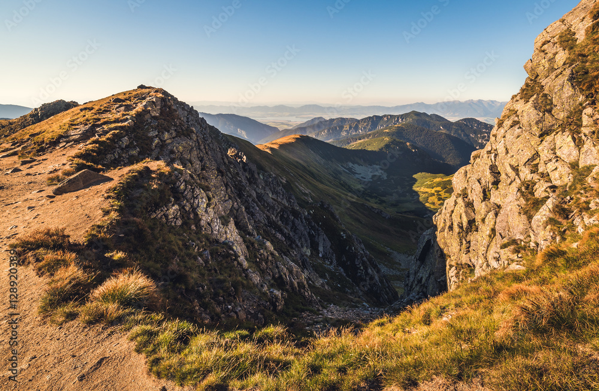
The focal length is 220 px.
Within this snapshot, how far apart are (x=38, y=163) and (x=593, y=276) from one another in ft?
155

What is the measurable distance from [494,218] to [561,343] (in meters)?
25.6

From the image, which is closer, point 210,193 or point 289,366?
point 289,366

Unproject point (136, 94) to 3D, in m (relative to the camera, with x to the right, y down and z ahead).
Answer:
(-36.77, -22.67, 48.88)

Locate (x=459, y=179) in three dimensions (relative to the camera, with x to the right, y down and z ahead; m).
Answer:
(27.26, -2.65, 36.91)

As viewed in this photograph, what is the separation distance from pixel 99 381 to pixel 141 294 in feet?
12.0

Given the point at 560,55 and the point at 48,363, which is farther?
the point at 560,55

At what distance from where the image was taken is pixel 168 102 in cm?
4481

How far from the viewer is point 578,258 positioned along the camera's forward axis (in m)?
10.1

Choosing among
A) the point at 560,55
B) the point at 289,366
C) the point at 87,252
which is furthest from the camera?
the point at 560,55

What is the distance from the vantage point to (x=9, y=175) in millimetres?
23609

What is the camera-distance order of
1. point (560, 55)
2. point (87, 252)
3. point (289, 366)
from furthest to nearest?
1. point (560, 55)
2. point (87, 252)
3. point (289, 366)

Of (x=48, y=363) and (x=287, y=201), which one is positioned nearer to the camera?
(x=48, y=363)

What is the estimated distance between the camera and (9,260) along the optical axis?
11.5m

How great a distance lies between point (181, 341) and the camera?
8711mm

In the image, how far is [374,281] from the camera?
5538 cm

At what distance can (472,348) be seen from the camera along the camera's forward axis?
6805mm

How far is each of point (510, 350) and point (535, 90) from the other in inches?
1493

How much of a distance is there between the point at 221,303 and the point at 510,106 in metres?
45.4

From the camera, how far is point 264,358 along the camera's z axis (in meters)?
7.91

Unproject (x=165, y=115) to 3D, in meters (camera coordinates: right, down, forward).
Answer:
(-24.93, -14.88, 40.22)

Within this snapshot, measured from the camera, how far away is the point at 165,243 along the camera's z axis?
17.4 meters

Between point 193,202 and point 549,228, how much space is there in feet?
107
